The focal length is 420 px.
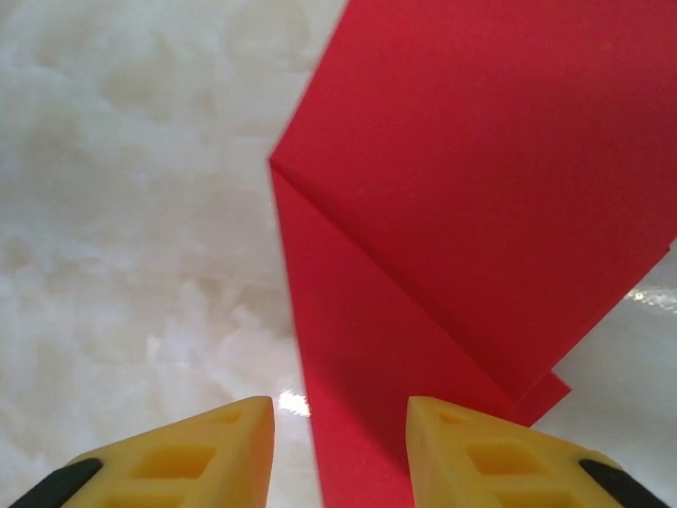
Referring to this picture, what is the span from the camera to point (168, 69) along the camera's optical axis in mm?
134

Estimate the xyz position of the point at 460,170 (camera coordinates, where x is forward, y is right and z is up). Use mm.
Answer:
(102, 30, 22)

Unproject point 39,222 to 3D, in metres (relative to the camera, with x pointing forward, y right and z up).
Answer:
(0.159, -0.116, 0.014)

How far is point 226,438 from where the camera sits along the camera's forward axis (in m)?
0.070

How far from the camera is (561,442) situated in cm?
6.8

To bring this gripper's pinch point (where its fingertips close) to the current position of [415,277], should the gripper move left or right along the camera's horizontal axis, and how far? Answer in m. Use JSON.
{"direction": "right", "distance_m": 0.019}

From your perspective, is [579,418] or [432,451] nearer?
[432,451]

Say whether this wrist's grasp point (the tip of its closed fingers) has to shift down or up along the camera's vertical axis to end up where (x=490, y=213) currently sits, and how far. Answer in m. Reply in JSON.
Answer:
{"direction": "up", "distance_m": 0.046}

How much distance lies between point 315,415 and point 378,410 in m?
0.020

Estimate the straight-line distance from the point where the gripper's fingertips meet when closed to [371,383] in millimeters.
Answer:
20

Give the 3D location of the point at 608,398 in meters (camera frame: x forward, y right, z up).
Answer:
(0.101, 0.066, -0.034)

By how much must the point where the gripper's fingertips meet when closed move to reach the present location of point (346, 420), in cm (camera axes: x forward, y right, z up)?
(2.2, 0.1, -1.0)

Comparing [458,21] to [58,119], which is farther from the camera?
[58,119]

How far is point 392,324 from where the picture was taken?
109 millimetres

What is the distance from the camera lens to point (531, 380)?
0.099 m

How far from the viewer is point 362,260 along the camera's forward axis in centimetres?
11.3

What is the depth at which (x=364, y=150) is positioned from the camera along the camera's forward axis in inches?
4.39

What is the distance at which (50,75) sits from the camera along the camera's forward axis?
0.151m

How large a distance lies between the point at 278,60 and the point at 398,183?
0.173 feet

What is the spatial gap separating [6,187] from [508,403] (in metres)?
0.195

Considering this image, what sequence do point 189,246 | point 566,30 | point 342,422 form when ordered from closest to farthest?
1. point 566,30
2. point 342,422
3. point 189,246

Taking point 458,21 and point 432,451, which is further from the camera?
point 458,21

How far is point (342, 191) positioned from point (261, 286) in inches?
1.57

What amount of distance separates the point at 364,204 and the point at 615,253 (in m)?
0.060

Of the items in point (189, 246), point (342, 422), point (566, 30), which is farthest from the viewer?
point (189, 246)

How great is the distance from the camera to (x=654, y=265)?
3.61 inches

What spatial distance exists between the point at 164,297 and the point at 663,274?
0.470ft
